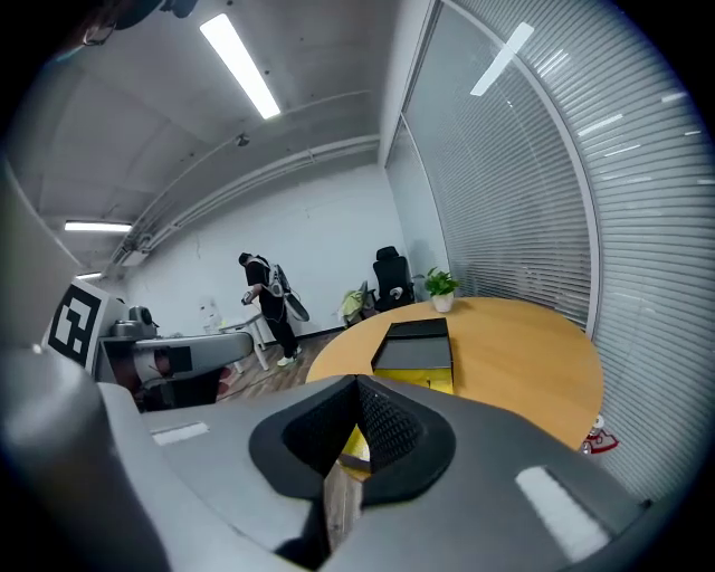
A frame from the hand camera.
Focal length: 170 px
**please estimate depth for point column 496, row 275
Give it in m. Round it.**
0.81 m

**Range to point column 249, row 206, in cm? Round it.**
250 cm

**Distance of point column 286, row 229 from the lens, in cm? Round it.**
256 cm

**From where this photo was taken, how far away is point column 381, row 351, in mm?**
483 mm

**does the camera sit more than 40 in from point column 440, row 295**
no

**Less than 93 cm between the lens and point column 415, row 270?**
no

